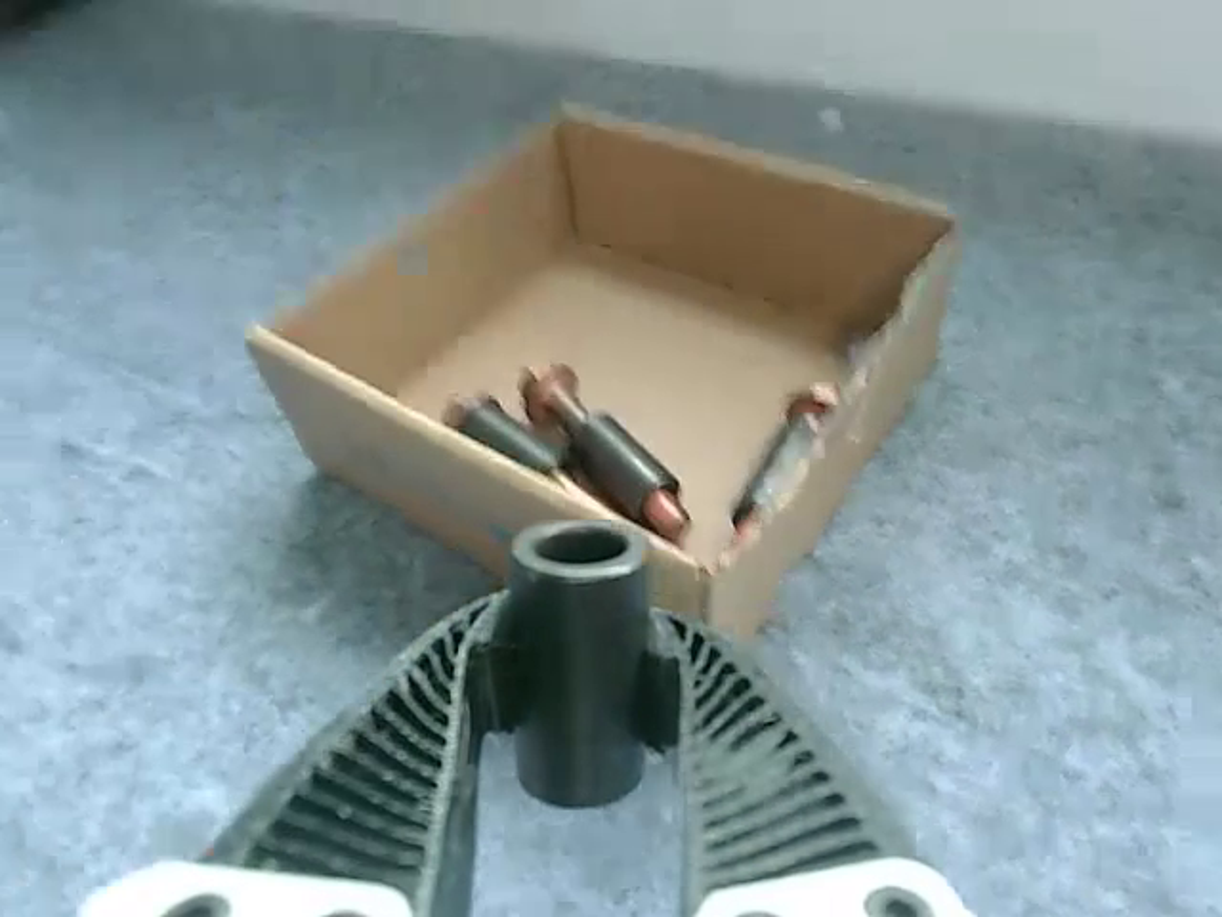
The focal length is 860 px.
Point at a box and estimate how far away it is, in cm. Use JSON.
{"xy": [403, 469], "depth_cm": 23.1}
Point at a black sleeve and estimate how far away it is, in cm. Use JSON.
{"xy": [577, 660], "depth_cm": 10.8}
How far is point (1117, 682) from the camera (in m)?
0.207
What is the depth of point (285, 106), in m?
0.478
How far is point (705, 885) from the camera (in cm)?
7.6
